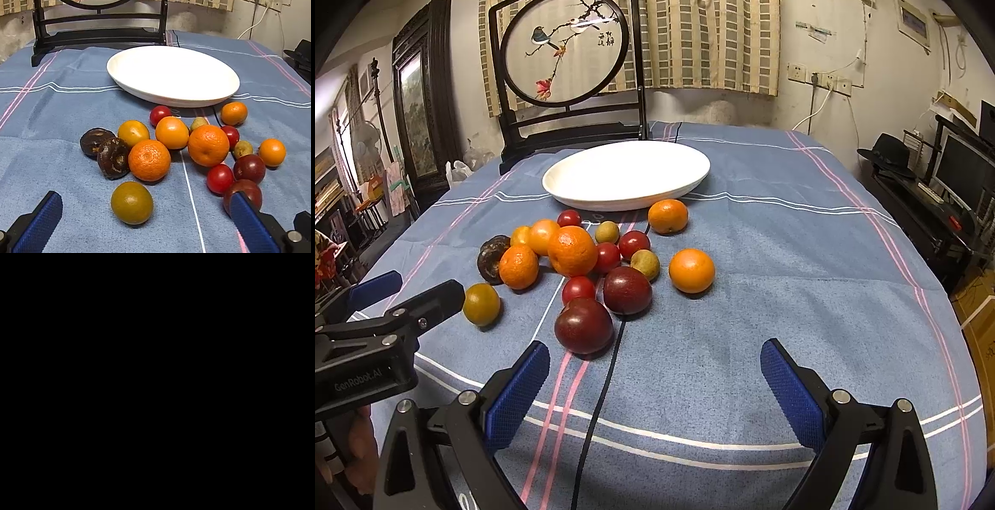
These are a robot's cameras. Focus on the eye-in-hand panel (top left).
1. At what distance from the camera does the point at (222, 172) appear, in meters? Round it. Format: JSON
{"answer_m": 0.20}
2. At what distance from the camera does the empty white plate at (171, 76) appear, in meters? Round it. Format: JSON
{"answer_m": 0.41}
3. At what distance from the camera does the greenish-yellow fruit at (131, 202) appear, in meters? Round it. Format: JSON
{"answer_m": 0.16}
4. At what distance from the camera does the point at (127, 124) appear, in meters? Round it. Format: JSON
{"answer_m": 0.24}
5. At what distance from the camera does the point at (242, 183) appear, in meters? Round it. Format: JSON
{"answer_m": 0.18}
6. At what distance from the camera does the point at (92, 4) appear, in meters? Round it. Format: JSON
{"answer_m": 0.44}
